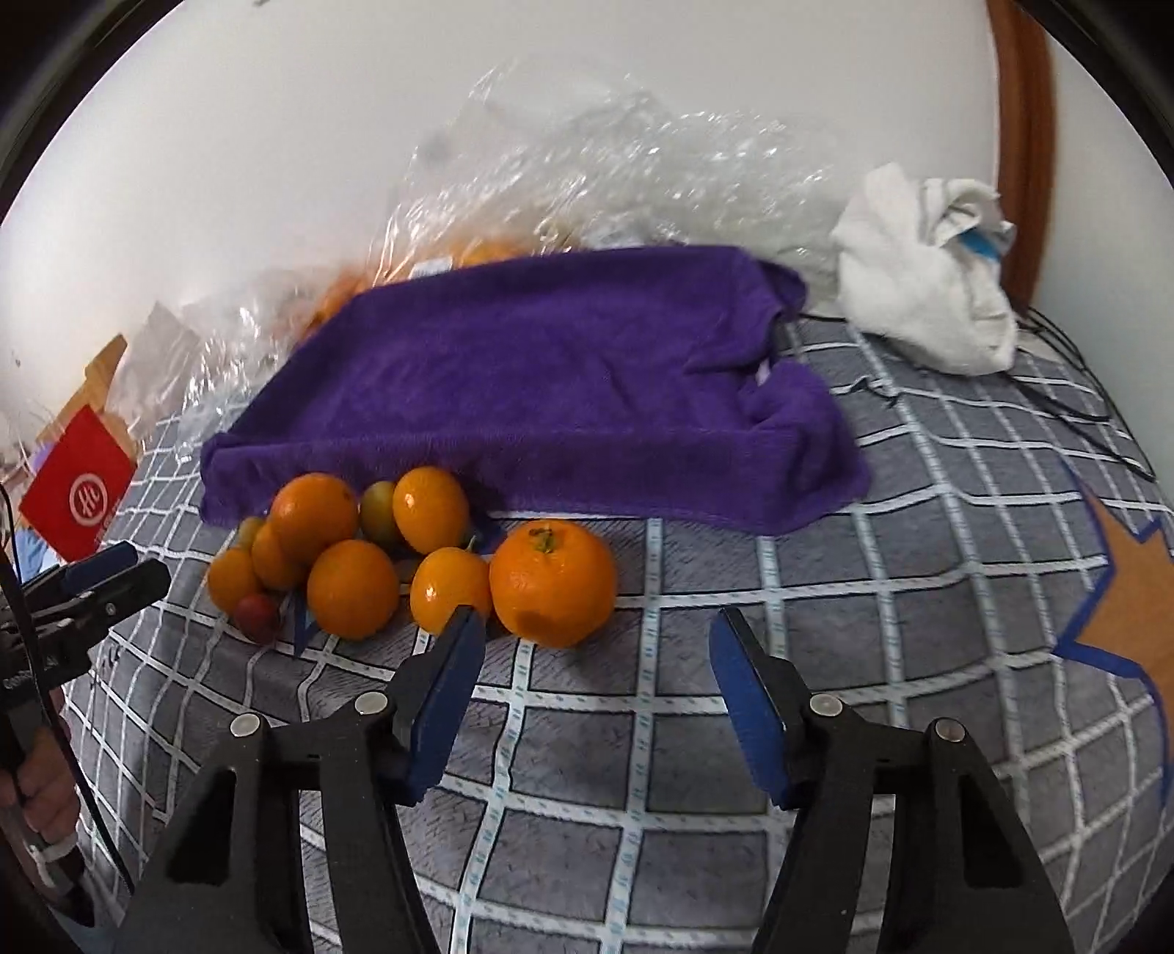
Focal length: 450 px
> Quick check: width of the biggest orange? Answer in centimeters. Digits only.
4.1
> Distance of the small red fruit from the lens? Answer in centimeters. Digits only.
15.7
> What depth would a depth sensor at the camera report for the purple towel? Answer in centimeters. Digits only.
24.6
